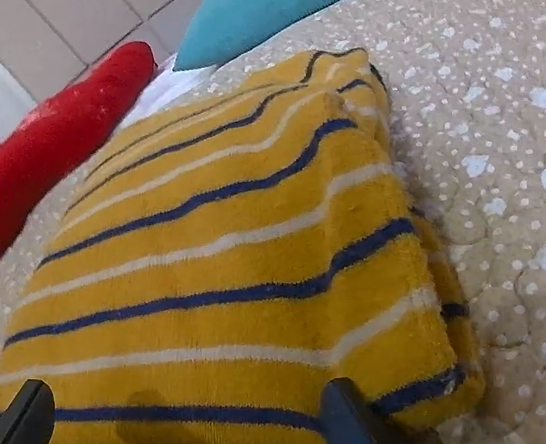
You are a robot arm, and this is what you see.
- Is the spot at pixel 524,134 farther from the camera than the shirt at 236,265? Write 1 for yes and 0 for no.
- 1
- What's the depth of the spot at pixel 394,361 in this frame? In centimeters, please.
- Approx. 9.2 cm
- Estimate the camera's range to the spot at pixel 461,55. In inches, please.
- Approx. 9.9 in
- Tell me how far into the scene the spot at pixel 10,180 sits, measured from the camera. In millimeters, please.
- Approx. 655 mm
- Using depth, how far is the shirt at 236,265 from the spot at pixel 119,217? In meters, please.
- Approx. 0.088 m
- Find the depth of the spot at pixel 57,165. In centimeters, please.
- Approx. 75.3 cm
